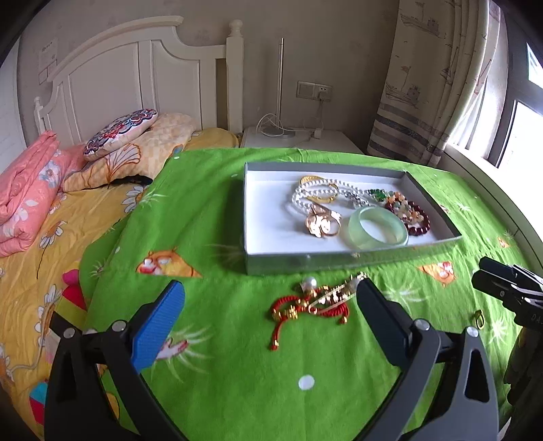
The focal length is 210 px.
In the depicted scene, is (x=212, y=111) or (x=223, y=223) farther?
(x=212, y=111)

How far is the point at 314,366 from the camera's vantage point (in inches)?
5.13

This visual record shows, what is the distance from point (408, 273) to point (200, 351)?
0.223 m

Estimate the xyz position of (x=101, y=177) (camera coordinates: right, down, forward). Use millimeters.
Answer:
(-620, -167, 569)

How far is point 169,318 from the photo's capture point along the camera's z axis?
87 millimetres

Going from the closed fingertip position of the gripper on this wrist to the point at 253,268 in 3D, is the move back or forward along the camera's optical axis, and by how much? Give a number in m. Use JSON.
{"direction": "forward", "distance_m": 0.049}

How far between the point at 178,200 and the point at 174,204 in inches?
0.41

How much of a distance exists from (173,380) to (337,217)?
8.99 inches

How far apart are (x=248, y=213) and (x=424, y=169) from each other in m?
0.471

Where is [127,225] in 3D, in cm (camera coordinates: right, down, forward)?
(-19.1, 0.3, 23.1)

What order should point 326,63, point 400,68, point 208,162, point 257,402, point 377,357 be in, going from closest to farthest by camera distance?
point 257,402
point 377,357
point 208,162
point 400,68
point 326,63

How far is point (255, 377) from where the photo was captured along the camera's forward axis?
0.403 ft

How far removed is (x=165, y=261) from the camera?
19.2cm

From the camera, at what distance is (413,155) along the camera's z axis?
0.674 metres

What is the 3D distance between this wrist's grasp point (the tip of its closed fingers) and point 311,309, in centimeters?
6.0

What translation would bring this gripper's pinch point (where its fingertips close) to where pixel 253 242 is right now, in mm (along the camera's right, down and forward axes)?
(-18, -15, 87)

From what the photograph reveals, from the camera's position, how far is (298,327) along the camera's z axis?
154mm

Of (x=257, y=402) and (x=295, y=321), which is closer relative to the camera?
(x=257, y=402)

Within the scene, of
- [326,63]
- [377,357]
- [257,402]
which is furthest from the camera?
[326,63]

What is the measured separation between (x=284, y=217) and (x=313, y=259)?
0.272ft

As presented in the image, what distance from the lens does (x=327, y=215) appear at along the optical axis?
0.761 feet

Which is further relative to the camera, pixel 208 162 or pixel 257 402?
pixel 208 162

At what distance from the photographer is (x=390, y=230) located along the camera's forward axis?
0.232 metres

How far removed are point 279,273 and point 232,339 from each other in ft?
0.242

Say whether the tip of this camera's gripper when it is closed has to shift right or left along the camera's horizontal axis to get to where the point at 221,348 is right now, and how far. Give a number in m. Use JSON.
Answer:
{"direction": "left", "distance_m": 0.038}

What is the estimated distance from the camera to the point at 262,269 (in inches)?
7.19

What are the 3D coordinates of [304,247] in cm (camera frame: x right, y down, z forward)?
(3.5, 2.5, 21.6)
